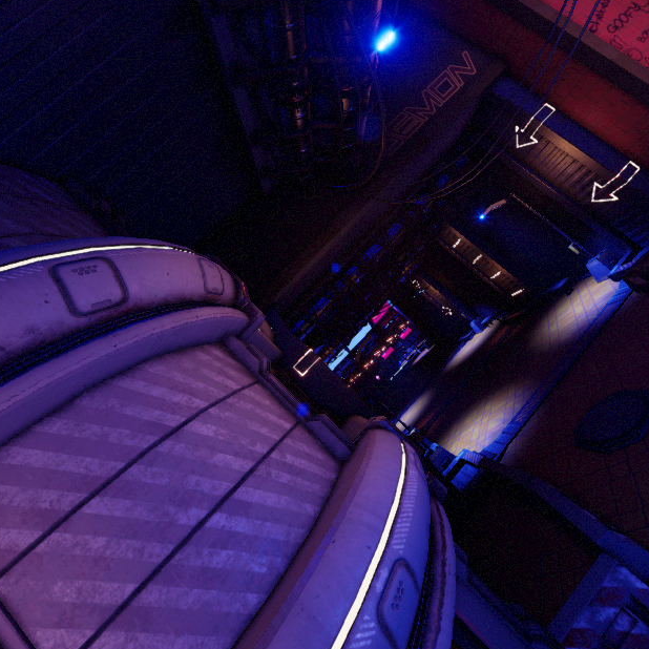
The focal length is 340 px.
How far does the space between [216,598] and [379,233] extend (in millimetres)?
15559

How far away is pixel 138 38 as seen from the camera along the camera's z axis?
6.30m

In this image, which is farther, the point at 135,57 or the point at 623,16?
the point at 623,16

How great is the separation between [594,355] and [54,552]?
1445 cm

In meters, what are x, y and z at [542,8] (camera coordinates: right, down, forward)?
(7.36, -10.67, 11.57)

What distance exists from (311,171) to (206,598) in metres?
11.9

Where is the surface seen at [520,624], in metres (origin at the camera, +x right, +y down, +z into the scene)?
(3.05, 4.68, 5.22)

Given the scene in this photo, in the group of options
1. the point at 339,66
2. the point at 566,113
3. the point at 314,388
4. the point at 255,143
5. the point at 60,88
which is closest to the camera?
the point at 60,88

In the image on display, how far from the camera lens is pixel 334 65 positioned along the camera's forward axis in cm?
806

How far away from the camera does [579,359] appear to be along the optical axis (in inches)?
477

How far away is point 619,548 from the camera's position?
5397 millimetres

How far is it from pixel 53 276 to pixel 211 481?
9.28 feet

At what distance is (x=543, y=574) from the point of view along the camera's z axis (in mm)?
6840

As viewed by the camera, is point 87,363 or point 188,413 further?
point 188,413

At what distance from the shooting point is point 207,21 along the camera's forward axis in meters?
6.80

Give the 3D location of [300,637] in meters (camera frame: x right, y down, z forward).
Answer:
(-0.19, 2.51, 2.66)

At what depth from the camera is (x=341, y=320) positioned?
54.6 feet

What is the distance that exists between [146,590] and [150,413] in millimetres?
1751

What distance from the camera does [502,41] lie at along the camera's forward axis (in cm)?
1306

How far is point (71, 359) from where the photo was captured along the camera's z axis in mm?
3441

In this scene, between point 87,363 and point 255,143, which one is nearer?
point 87,363

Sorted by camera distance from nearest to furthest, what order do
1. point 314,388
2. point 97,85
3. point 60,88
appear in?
1. point 60,88
2. point 97,85
3. point 314,388

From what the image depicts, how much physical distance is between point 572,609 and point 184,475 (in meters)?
5.96
